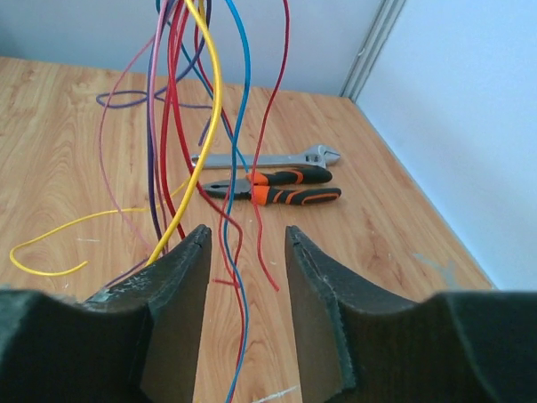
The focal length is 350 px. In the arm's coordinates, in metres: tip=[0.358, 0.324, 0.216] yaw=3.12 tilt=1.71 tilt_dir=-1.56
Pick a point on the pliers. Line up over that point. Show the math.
Pliers: pixel (267, 194)
Where the gripper would land: (179, 391)
Gap right in the image ~ 0.076 m
Gap up in the image ~ 0.232 m
Image right, in the arm's axes = (cos(yaw), sin(yaw)) = (cos(3.12), sin(3.12)) = (-1.000, 0.022)
Image up, in the arm's axes = (-sin(yaw), cos(yaw)) = (-0.022, -1.000)
Move = gap right * image right + gap up * image up = 0.076 * (-1.000, 0.022) + 0.232 * (-0.022, -1.000) = (-0.081, -0.230) m
New position = tip + move = (0.358, 0.324) + (-0.081, -0.230) = (0.277, 0.094) m
Distance to move = sqrt((-0.081)**2 + (-0.230)**2) = 0.244 m
Lined up before moving (within 0.02 m)? 0.244 >= 0.02, so no
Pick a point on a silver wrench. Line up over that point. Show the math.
Silver wrench: pixel (322, 156)
Where the gripper would land: (179, 391)
Gap right in the image ~ 0.171 m
Gap up in the image ~ 0.346 m
Image right, in the arm's axes = (cos(yaw), sin(yaw)) = (cos(3.12), sin(3.12)) = (-1.000, 0.022)
Image up, in the arm's axes = (-sin(yaw), cos(yaw)) = (-0.022, -1.000)
Move = gap right * image right + gap up * image up = 0.171 * (-1.000, 0.022) + 0.346 * (-0.022, -1.000) = (-0.179, -0.342) m
New position = tip + move = (0.358, 0.324) + (-0.179, -0.342) = (0.179, -0.018) m
Distance to move = sqrt((-0.179)**2 + (-0.342)**2) = 0.386 m
Lined up before moving (within 0.02 m)? 0.386 >= 0.02, so no
